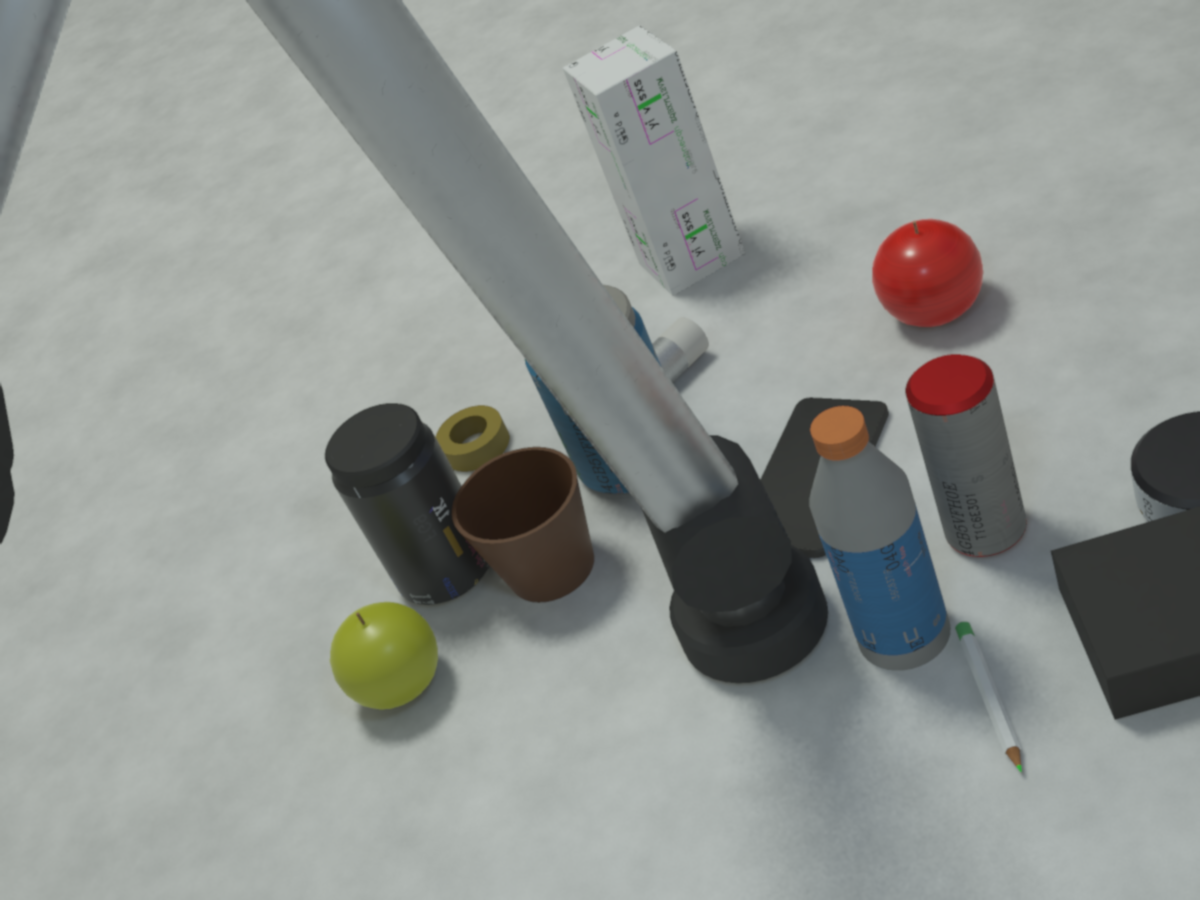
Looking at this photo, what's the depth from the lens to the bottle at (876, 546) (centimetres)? 93.8
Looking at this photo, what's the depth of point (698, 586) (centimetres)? 98.4
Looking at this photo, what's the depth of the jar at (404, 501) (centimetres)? 111.7
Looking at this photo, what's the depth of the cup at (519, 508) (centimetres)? 118.2
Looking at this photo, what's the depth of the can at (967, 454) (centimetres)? 98.9
